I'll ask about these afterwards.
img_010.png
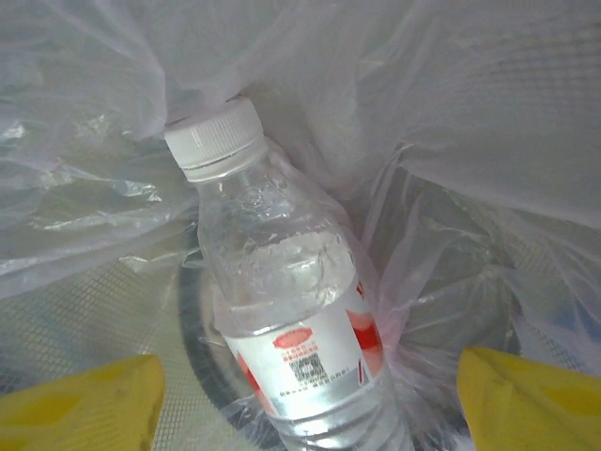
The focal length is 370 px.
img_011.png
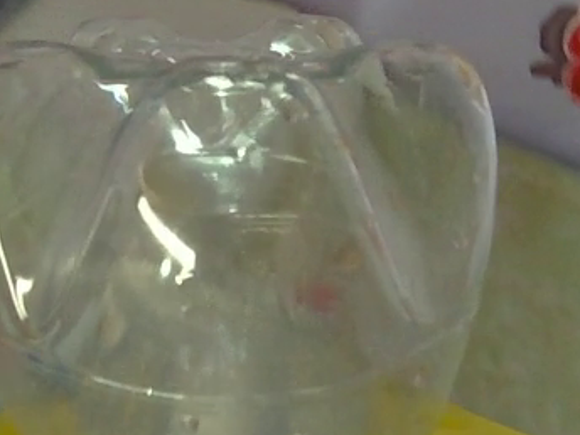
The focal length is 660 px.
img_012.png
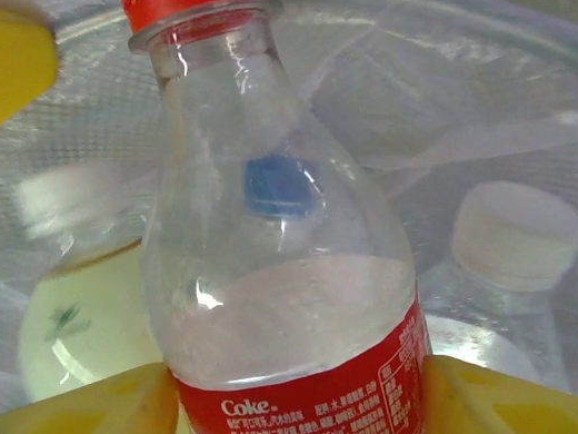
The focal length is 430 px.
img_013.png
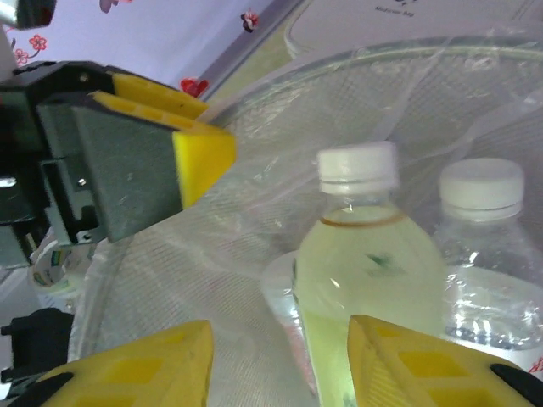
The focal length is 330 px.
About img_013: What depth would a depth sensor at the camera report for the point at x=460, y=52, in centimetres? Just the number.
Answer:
13.7
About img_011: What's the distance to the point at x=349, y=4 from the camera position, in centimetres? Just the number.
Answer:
58.8
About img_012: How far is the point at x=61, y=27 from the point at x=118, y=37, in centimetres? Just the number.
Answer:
1.4
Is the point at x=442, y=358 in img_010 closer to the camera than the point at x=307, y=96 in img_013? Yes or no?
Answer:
no
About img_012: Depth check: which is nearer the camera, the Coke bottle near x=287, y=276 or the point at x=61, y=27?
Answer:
Coke bottle near x=287, y=276
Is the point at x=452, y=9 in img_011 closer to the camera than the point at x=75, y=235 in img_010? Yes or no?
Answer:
no
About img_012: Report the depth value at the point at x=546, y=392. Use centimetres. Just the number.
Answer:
7.2
